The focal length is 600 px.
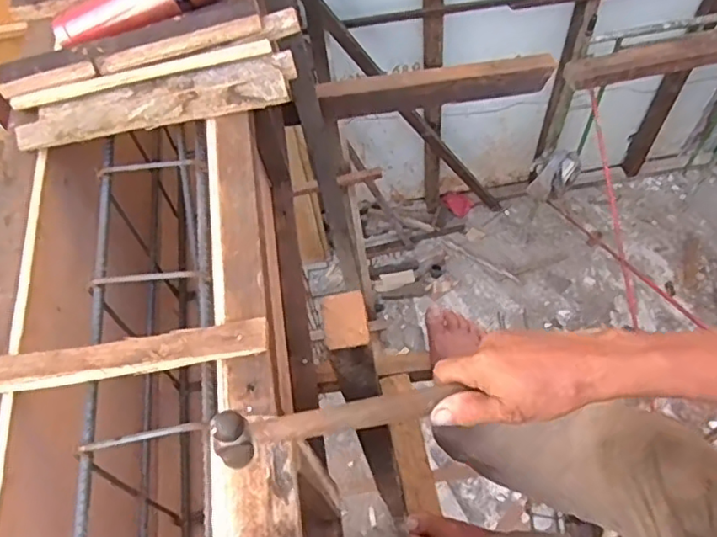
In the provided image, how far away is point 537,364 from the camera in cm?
45.0

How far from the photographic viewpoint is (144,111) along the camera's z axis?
74.2 cm

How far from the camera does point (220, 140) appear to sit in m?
0.74

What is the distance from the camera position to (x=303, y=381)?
98.0cm

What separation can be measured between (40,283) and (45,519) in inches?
10.33

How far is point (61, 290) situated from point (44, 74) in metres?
0.28

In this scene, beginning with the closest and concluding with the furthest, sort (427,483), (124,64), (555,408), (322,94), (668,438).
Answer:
(555,408)
(668,438)
(124,64)
(427,483)
(322,94)

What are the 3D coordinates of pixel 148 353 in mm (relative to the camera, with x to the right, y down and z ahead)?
(-205, 83, 589)

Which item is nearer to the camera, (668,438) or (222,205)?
(668,438)

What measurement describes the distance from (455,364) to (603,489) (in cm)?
24.8

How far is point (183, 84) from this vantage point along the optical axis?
0.77 metres

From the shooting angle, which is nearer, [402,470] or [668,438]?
[668,438]

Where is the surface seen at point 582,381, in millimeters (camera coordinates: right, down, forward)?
(166, 84, 441)

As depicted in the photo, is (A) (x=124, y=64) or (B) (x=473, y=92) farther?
(B) (x=473, y=92)

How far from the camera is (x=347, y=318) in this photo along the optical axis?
71.0 cm

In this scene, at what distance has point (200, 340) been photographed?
1.936 ft

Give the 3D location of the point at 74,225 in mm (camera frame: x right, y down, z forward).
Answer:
(-359, -54, 761)

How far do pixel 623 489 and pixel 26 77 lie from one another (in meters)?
0.83

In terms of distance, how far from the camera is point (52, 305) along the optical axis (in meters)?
0.71

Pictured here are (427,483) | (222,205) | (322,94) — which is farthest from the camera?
(322,94)

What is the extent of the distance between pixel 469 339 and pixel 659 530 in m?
0.47

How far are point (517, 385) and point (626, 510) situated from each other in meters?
0.22

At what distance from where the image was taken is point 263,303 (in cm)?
61.7
